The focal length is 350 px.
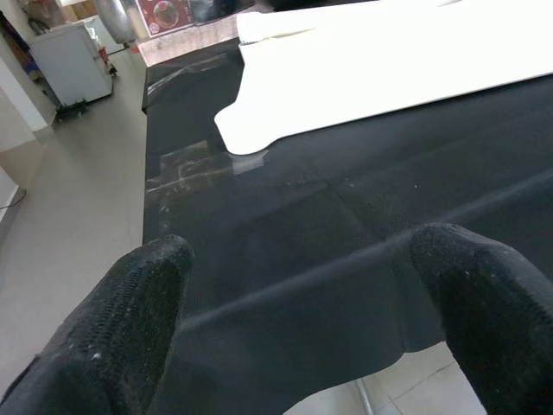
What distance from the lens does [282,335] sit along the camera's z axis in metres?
0.22

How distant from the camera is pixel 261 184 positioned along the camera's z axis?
0.30 m

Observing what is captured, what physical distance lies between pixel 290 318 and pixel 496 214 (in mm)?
151

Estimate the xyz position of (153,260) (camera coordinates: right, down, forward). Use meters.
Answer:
(-0.029, 0.011, 0.081)

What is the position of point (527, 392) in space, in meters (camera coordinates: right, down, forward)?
(0.043, 0.031, 0.061)

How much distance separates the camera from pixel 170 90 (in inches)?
22.97

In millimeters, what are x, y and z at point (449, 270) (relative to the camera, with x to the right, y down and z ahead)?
(39, 14, 82)

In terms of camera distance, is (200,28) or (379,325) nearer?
(379,325)

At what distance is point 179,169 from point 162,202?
2.15 inches

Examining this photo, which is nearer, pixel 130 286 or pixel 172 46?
pixel 130 286

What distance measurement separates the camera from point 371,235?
0.748 ft

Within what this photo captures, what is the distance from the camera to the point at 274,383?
0.23m

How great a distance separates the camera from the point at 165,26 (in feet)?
4.11

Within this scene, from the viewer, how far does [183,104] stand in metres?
0.51

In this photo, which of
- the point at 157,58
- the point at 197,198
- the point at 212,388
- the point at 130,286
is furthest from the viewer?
the point at 157,58

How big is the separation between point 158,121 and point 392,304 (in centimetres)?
38.4

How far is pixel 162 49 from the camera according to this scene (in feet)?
4.14

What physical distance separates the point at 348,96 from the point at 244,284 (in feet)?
0.73

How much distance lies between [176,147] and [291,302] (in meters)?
0.25

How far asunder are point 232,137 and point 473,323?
29.3cm

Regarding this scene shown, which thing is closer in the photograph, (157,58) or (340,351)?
(340,351)

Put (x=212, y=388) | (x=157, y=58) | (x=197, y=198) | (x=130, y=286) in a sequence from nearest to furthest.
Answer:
1. (x=130, y=286)
2. (x=212, y=388)
3. (x=197, y=198)
4. (x=157, y=58)

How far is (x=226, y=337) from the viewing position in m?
0.21
